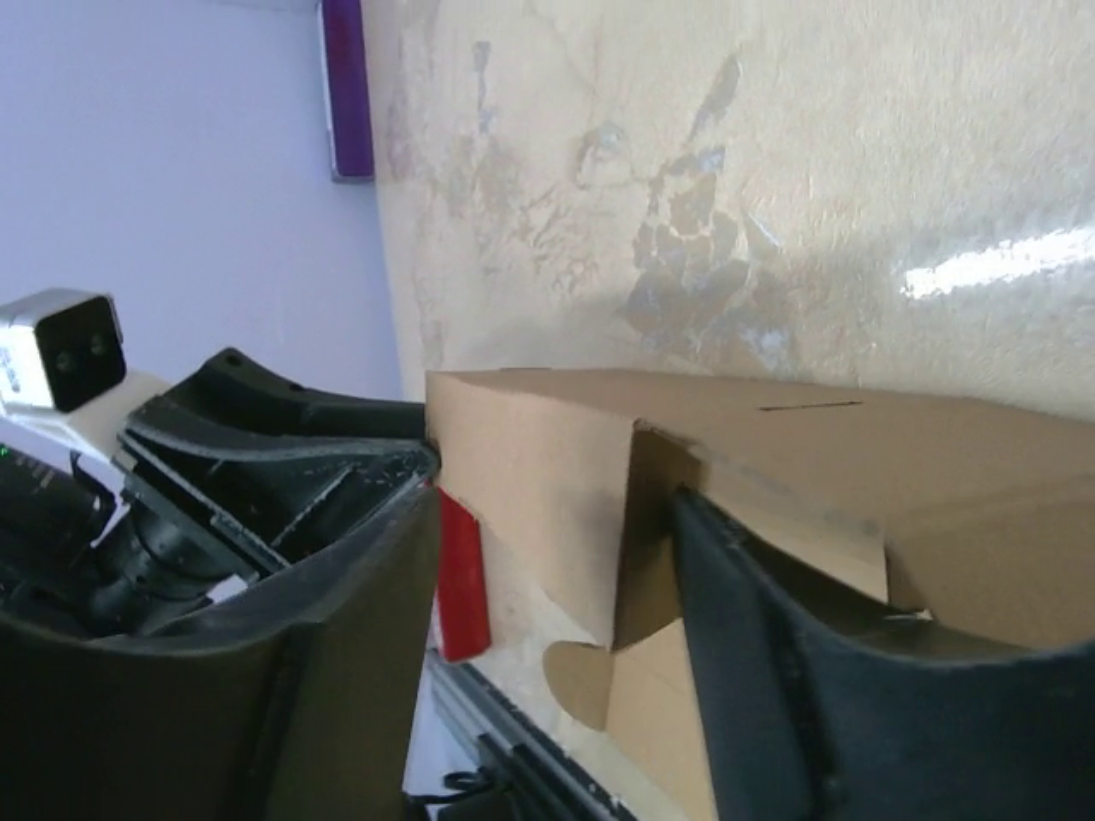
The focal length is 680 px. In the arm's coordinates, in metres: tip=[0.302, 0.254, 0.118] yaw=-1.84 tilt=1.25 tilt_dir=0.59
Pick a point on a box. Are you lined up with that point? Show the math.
Box: at (948, 508)
Where the gripper would land, going straight down: (576, 498)
Offset right in the picture ≈ 0.066 m
Offset up in the picture ≈ 0.014 m
Picture right, in the arm's axes = (cos(yaw), sin(yaw)) = (cos(-1.84), sin(-1.84)) = (-0.266, -0.964)
Picture up, in the arm's axes = (-sin(yaw), cos(yaw)) = (0.964, -0.266)
Move = offset right × picture right + offset up × picture up = 0.066 × (-0.266, -0.964) + 0.014 × (0.964, -0.266) = (-0.004, -0.067) m
Target = tip + move = (0.302, 0.254) + (-0.004, -0.067) = (0.298, 0.187) m
Distance to move = √((-0.004)² + (-0.067)²) = 0.067 m
Lined up (within 0.02 m)? 0.067 ≥ 0.02, so no
